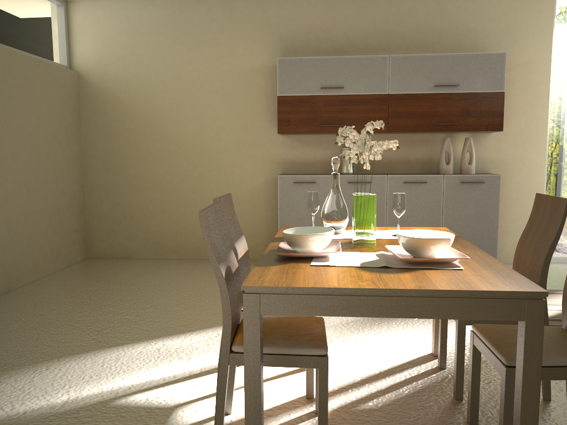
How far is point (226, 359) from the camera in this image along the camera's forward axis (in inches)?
77.8

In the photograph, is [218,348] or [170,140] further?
[170,140]

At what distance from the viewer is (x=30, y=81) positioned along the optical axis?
4.79 meters

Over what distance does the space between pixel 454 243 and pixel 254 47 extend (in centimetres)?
382

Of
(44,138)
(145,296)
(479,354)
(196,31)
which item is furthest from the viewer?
(196,31)

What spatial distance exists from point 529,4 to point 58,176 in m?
5.32

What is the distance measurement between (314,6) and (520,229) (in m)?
3.34

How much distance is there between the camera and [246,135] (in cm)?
560

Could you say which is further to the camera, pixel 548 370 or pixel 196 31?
pixel 196 31

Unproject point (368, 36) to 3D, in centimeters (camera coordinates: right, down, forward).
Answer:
(93, -192, 535)

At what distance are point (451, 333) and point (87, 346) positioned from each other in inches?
96.4

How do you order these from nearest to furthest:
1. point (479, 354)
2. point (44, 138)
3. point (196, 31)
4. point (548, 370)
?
point (548, 370)
point (479, 354)
point (44, 138)
point (196, 31)

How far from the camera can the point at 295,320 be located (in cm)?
223

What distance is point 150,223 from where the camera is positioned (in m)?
5.83

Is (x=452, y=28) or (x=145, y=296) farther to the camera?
(x=452, y=28)

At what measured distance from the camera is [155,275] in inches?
200

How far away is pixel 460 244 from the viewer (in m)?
2.41

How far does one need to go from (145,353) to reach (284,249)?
1412 mm

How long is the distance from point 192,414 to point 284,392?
49 centimetres

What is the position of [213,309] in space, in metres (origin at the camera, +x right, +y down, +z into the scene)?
(-0.57, 0.78, 3.96)

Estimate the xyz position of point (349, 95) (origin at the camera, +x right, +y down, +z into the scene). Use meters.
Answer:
(0.69, -1.22, 5.11)

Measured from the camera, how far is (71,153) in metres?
5.56

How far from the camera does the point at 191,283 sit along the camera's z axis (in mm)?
4755
